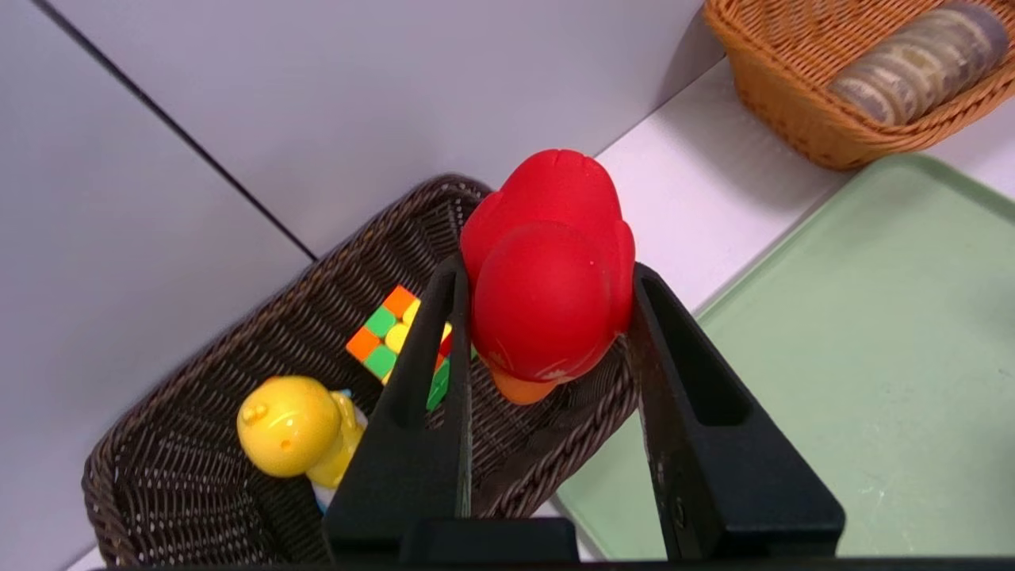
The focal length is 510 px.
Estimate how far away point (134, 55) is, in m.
0.196
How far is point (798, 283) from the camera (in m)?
0.371
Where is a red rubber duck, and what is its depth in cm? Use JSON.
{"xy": [541, 268], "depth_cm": 10.2}
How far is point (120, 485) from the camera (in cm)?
29.3
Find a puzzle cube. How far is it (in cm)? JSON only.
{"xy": [375, 343], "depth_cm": 33.4}
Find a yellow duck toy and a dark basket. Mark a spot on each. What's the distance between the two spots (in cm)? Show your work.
Yellow duck toy: pixel (297, 427), depth: about 26.5 cm
Dark basket: pixel (185, 506), depth: about 31.7 cm
Difference across the image: about 11.3 cm
Depth difference = 31.7 - 26.5 = 5.2 cm
Straight-line distance = sqrt(difference across the image^2 + depth difference^2) = sqrt(11.3^2 + 5.2^2) = 12.4 cm
